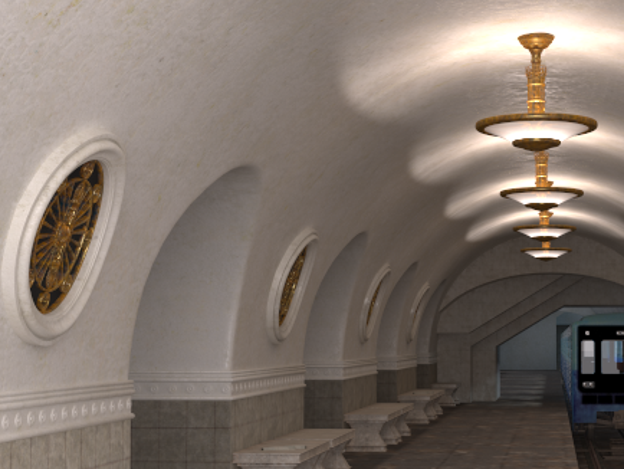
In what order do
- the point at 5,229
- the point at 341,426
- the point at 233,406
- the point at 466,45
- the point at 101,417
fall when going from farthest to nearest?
the point at 341,426 → the point at 233,406 → the point at 466,45 → the point at 101,417 → the point at 5,229

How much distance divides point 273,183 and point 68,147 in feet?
13.7

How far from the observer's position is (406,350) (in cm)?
2460

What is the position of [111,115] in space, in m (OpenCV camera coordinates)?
(-1.09, -0.65, 7.16)

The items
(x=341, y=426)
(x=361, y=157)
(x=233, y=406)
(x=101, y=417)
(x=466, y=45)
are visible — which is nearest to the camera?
(x=101, y=417)

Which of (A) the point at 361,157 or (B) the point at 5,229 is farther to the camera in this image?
(A) the point at 361,157

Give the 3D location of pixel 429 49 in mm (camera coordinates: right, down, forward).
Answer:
(952, -1499, 10341)

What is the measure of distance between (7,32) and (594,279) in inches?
1066

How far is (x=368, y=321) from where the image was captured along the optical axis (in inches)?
758

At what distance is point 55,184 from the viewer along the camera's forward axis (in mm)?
6687

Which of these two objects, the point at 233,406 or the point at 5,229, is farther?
the point at 233,406

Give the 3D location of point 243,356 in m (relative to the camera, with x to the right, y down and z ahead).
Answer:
(-0.62, 1.12, 11.84)

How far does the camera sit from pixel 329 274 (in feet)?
55.9

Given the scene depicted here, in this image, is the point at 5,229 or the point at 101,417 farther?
the point at 101,417

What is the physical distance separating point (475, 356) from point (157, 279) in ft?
69.5

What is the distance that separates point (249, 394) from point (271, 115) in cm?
342

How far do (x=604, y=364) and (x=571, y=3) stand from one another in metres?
19.1

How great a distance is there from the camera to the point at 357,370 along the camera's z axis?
18524mm

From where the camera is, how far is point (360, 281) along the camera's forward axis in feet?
57.1

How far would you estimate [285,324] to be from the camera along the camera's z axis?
13.2 meters

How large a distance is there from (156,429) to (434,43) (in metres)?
4.21

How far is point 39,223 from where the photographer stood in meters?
6.86

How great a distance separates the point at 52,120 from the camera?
258 inches
